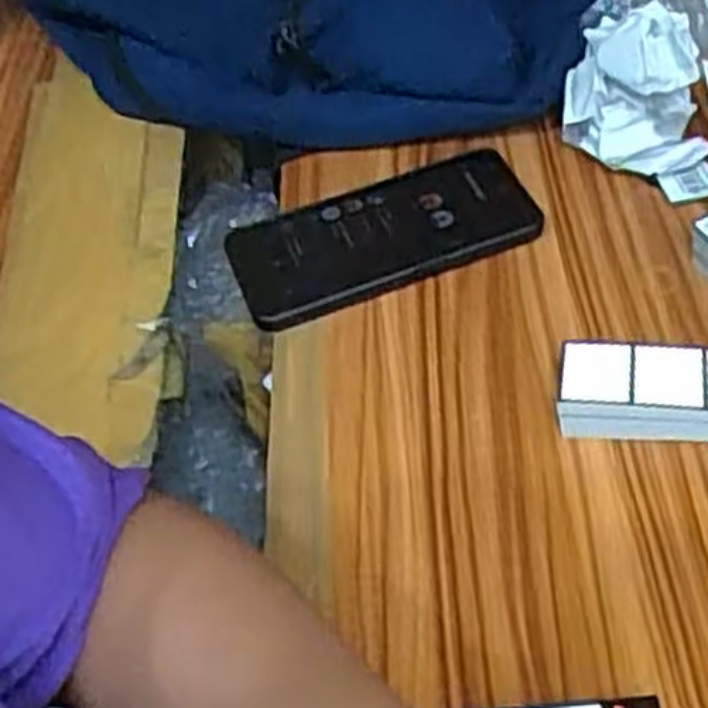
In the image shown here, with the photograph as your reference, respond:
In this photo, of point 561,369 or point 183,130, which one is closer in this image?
point 561,369

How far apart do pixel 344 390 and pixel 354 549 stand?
9.0 centimetres

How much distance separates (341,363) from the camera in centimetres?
55.5

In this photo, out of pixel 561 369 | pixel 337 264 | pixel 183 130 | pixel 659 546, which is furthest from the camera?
pixel 183 130

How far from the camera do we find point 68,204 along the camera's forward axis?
669 millimetres

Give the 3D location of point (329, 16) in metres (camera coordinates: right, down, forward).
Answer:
(-0.015, -0.208, 0.637)

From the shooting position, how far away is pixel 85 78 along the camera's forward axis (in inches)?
29.27

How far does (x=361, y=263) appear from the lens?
0.579 meters

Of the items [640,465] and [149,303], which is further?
[149,303]

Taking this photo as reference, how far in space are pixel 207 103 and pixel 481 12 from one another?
0.187 meters

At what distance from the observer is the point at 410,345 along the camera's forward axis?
1.825 ft

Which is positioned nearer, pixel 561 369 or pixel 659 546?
pixel 659 546

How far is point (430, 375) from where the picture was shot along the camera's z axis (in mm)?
539

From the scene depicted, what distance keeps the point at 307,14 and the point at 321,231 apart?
14.1 centimetres

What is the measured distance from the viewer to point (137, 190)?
661 mm

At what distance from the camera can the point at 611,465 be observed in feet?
1.590

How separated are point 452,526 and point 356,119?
0.290 m

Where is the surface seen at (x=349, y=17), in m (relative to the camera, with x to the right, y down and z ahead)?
(-0.003, -0.207, 0.636)

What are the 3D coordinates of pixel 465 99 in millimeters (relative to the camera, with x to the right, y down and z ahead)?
(69, -157, 633)

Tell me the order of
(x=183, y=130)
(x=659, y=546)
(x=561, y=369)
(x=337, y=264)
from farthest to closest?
(x=183, y=130) > (x=337, y=264) > (x=561, y=369) > (x=659, y=546)

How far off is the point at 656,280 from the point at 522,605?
20.7 cm

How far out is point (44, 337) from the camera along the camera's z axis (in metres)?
0.592

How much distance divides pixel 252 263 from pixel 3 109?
0.263 m
